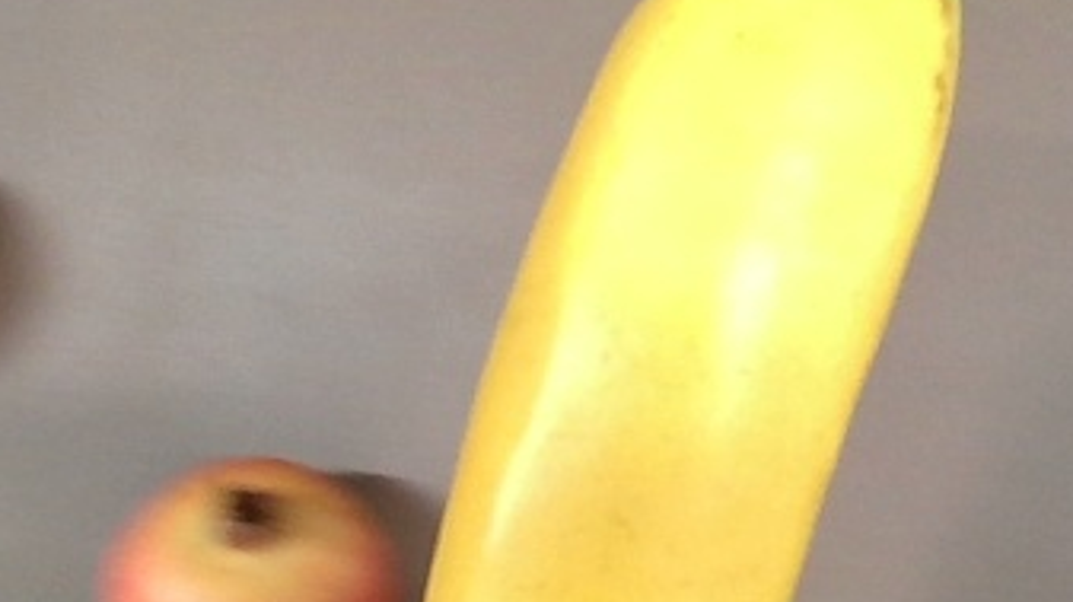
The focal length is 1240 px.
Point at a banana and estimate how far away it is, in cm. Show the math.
Pixel: (737, 202)
Opposite edges: (464, 445), (815, 521)
Apparent span = sqrt((815 - 464)**2 + (521 - 445)**2) = 359 px
Physical span ~ 3.2 cm
Distance = focal length * physical span / apparent span = 1240 * 3.2 / 359 = 11.1 cm
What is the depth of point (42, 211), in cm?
41.2
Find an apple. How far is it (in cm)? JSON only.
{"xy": [246, 597], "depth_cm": 32.1}
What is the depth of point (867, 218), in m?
0.107
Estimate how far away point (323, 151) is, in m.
0.398
